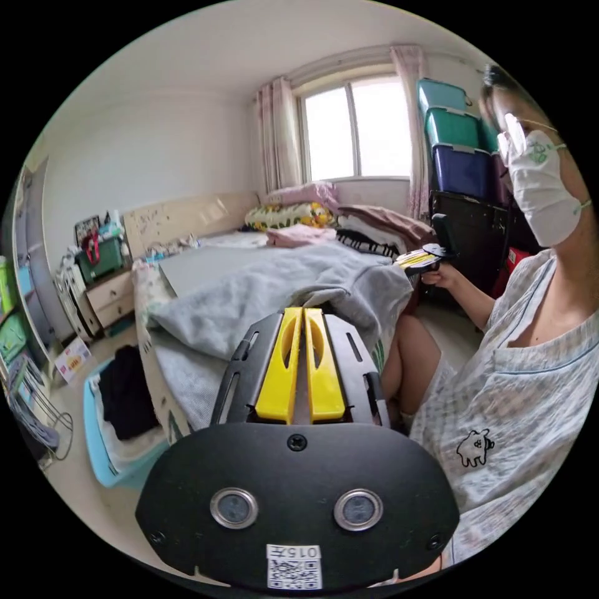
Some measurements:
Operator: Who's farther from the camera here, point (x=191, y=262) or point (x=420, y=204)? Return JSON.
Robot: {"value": "point (x=420, y=204)"}
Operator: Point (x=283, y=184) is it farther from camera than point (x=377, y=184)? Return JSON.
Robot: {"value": true}
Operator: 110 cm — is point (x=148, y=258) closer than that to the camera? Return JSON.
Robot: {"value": false}
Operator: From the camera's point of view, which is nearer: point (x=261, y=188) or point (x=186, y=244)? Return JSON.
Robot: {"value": "point (x=186, y=244)"}
